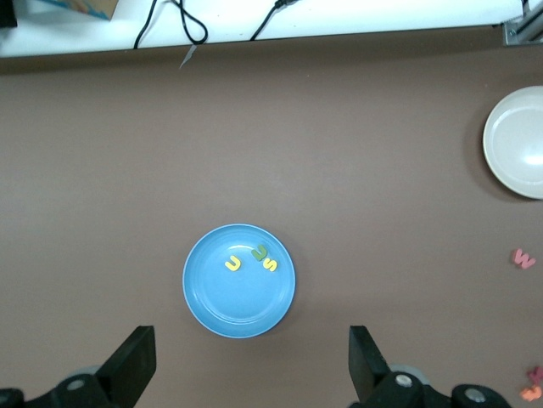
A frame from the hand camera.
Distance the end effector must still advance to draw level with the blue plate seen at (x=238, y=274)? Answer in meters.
The blue plate seen at (x=238, y=274) is 0.421 m ahead.

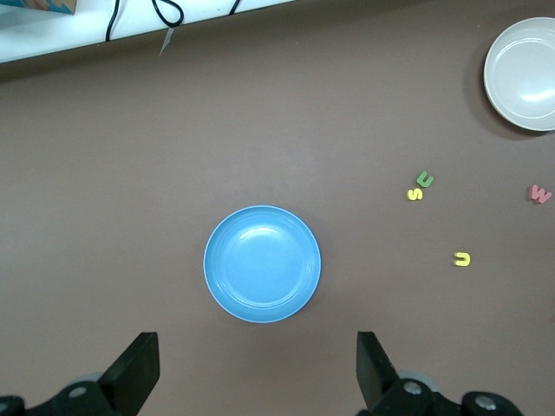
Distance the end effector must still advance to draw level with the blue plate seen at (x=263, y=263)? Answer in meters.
The blue plate seen at (x=263, y=263) is 0.415 m ahead.

